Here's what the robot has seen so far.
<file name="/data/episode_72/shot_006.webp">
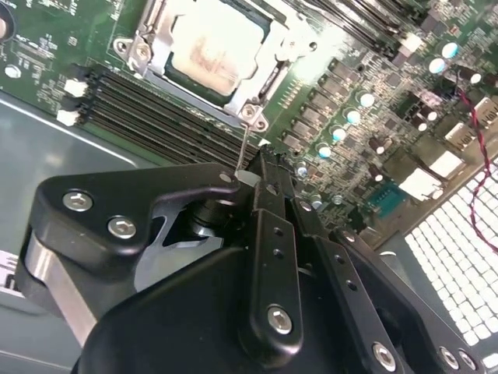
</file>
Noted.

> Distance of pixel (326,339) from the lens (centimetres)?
About 7.0 centimetres.
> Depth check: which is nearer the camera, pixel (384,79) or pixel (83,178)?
Pixel (83,178).
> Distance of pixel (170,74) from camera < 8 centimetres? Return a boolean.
False
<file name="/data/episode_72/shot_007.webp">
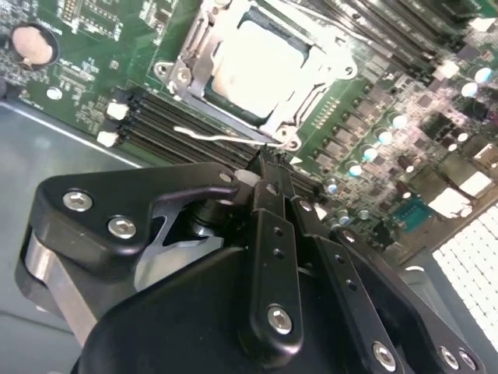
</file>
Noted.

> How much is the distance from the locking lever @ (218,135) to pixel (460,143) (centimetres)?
About 16.2 centimetres.
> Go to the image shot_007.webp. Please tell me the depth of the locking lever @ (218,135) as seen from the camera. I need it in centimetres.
About 20.2 centimetres.
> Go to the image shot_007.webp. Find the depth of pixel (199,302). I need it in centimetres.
About 6.6 centimetres.
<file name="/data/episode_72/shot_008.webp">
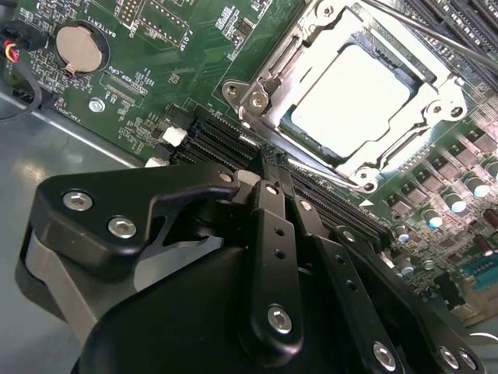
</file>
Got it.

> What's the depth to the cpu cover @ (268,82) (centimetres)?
About 14.0 centimetres.
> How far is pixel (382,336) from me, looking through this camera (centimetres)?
About 7.0 centimetres.
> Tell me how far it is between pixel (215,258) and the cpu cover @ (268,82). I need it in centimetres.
About 9.0 centimetres.
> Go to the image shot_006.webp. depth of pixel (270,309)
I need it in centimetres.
About 6.4 centimetres.
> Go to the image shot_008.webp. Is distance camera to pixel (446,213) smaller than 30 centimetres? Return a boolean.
True
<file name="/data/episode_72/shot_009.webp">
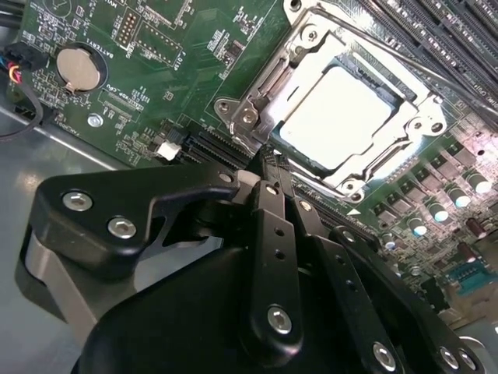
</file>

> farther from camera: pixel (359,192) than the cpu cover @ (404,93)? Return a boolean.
True
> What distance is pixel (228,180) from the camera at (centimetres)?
About 11.2 centimetres.
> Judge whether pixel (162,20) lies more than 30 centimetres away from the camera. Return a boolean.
False
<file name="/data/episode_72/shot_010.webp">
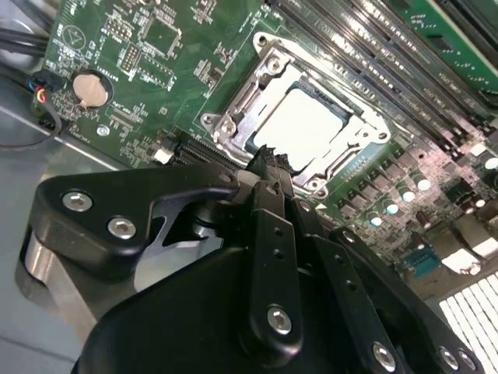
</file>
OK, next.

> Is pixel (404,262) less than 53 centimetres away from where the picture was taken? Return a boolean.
True
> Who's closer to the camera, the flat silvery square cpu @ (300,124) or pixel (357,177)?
The flat silvery square cpu @ (300,124).
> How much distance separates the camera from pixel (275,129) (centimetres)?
About 18.5 centimetres.
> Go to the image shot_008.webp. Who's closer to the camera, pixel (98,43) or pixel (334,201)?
Pixel (98,43).
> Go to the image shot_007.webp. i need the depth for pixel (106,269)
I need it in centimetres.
About 6.7 centimetres.
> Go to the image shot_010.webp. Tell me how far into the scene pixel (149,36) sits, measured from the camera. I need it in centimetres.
About 16.5 centimetres.
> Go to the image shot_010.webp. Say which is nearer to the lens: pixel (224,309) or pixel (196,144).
Pixel (224,309).
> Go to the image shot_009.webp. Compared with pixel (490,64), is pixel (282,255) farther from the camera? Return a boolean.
False
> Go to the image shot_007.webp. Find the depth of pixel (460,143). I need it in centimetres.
About 20.5 centimetres.
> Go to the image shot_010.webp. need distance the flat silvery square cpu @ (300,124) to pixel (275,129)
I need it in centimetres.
About 1.5 centimetres.
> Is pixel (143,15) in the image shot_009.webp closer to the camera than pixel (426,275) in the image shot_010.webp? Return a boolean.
True
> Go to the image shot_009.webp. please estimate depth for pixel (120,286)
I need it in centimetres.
About 6.9 centimetres.
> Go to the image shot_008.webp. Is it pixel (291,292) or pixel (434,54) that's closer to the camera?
Pixel (291,292).
